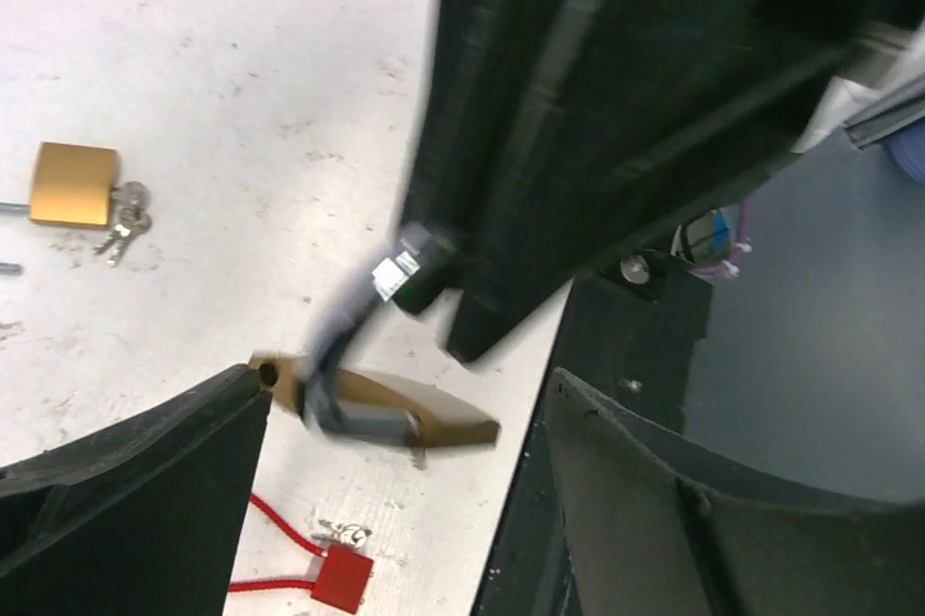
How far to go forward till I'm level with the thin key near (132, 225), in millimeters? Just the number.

205

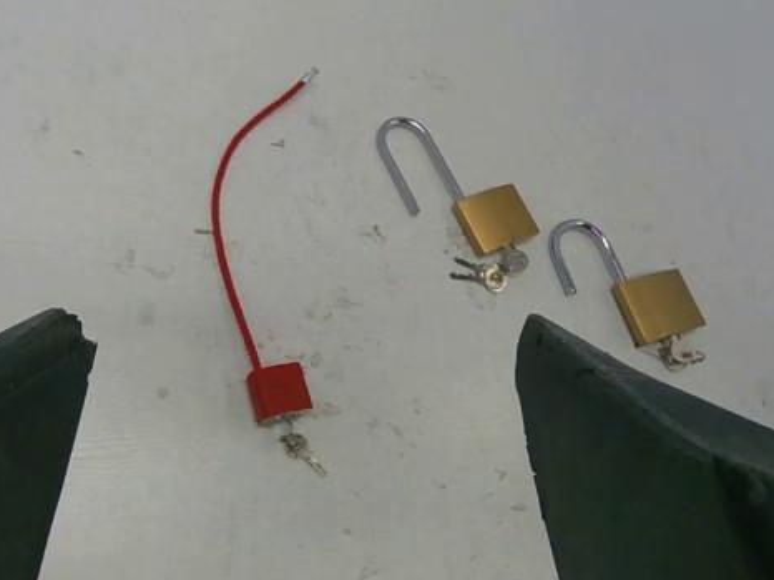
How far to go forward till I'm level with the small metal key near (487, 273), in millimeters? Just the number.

243

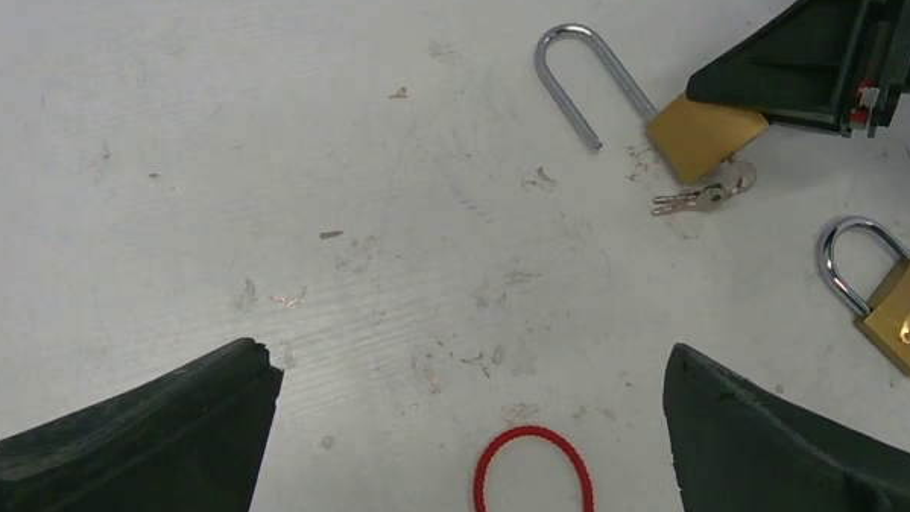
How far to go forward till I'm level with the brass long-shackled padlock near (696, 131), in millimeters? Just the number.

224

